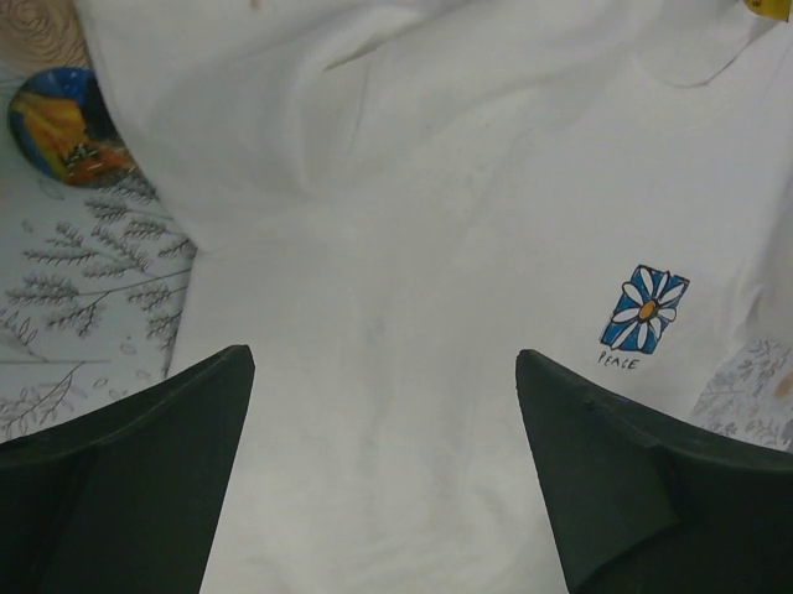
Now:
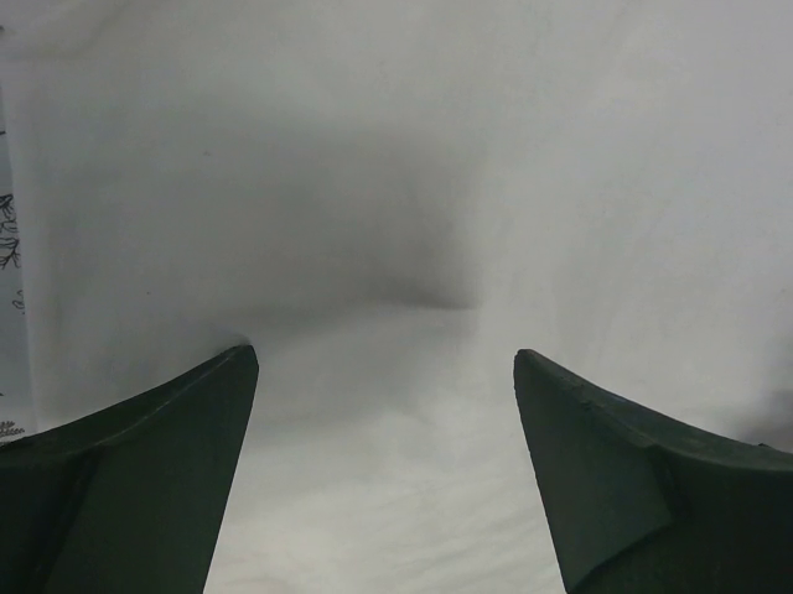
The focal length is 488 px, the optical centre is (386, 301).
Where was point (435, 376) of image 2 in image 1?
[375, 415]
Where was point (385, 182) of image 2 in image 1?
[349, 307]
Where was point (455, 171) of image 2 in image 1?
[384, 300]
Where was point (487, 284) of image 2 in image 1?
[403, 359]
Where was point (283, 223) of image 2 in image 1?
[297, 328]
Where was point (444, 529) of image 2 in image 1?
[382, 528]
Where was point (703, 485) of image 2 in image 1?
on the gripper
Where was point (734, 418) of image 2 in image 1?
hidden
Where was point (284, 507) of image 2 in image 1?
[279, 504]
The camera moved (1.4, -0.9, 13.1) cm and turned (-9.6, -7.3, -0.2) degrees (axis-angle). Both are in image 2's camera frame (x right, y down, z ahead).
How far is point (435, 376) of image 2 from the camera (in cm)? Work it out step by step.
Match in image 1: (375, 415)
Lens distortion: small
With the camera's turn undone = (375, 415) rotated by (9.6, 7.3, 0.2) degrees = (437, 332)
Parallax in y = 332 - 376 = -44 px
Pixels from centre = 332 - 301 = 31 px
Depth = (focal length * move down - pixels from centre * move ahead) / parallax = (488 * (-0.9) - 31 * 13.1) / (-44) = (-439.2 - 406.1) / (-44) = -845.3 / (-44) = 19.2 cm
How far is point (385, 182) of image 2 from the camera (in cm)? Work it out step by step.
Match in image 1: (349, 307)
Lens distortion: small
With the camera's turn undone = (349, 307) rotated by (9.6, 7.3, 0.2) degrees = (411, 225)
Parallax in y = 225 - 182 = 43 px
Pixels from centre = 225 - 301 = -76 px
Depth = (focal length * move down - pixels from centre * move ahead) / parallax = (488 * (-0.9) - (-76) * 13.1) / 43 = (-439.2 - (-995.6)) / 43 = 556.4 / 43 = 12.9 cm
